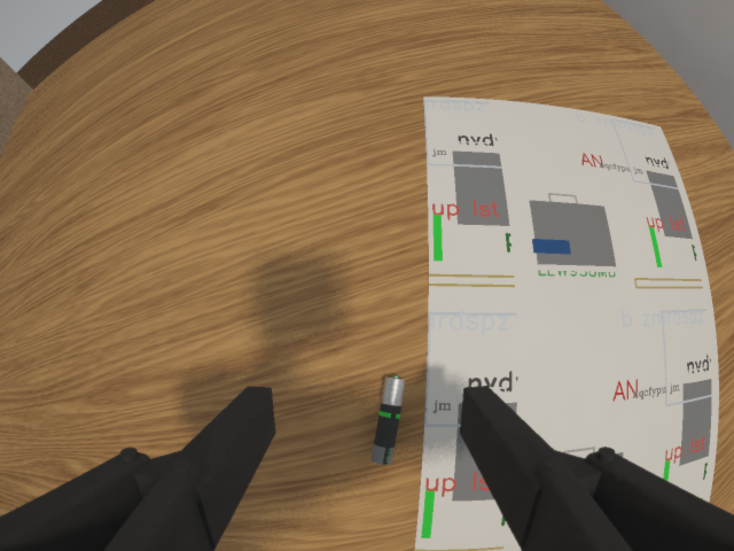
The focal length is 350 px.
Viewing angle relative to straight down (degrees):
19
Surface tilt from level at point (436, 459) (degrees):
0
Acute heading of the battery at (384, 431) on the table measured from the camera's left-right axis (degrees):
80
